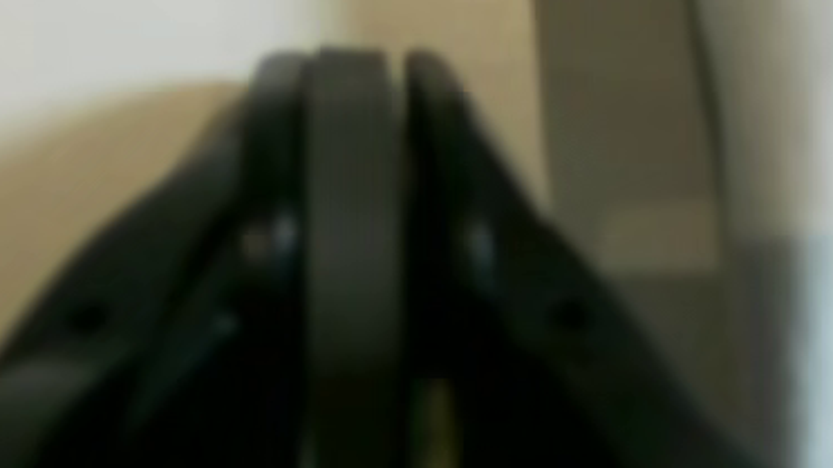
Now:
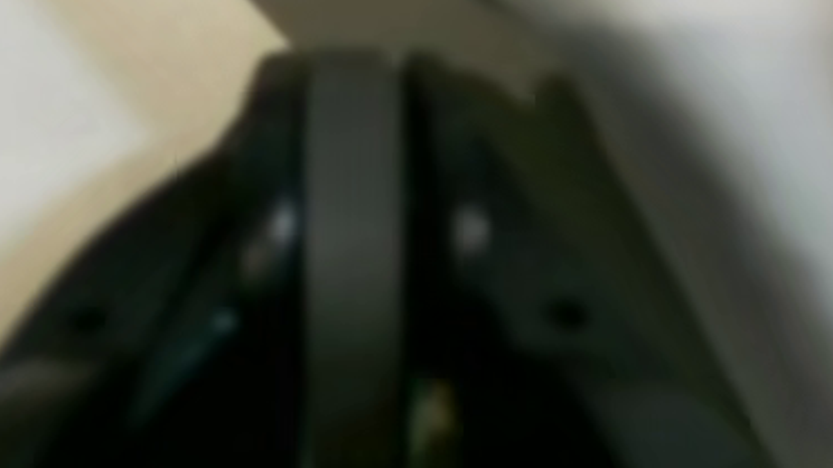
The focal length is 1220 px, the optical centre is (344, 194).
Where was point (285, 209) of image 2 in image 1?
on the gripper
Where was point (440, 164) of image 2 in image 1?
on the gripper
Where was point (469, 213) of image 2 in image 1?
on the gripper
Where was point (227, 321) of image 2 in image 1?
on the gripper
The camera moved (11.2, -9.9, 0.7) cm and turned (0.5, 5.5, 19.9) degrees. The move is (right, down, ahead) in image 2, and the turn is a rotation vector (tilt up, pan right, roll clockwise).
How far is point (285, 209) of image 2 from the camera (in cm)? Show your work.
In image 1: it moves with the camera, so can't triangulate
Estimated depth ≈ 10.1 cm
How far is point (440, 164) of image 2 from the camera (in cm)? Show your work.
In image 1: it moves with the camera, so can't triangulate
Estimated depth ≈ 10.3 cm
